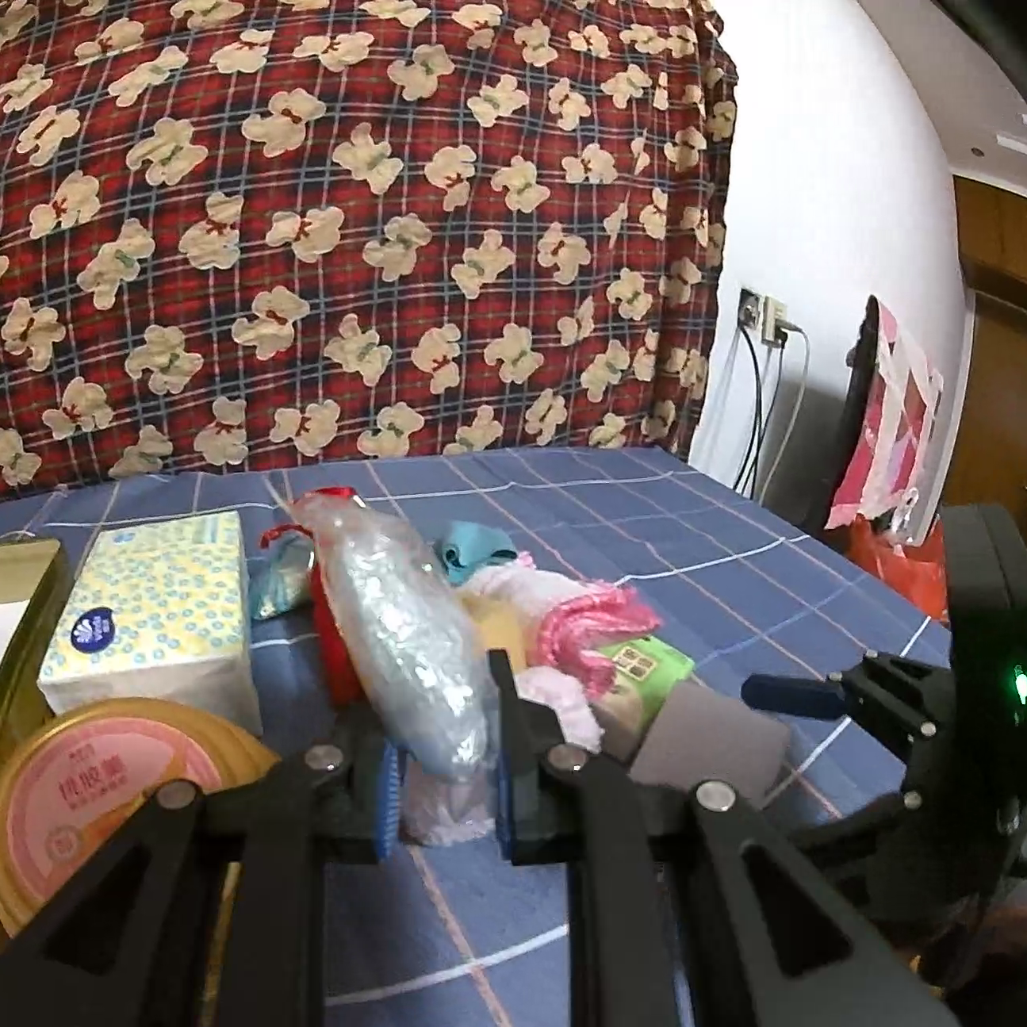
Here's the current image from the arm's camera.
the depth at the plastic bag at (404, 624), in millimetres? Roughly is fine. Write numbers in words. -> Eighty-four millimetres.
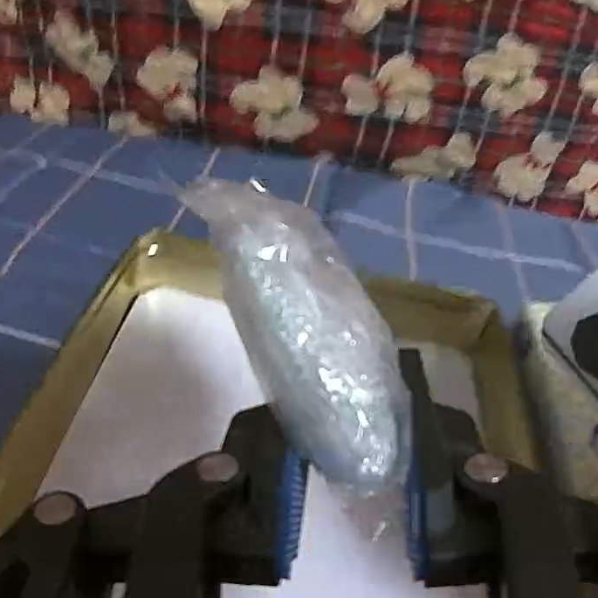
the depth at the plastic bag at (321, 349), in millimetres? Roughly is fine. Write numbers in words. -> Eighty-four millimetres.
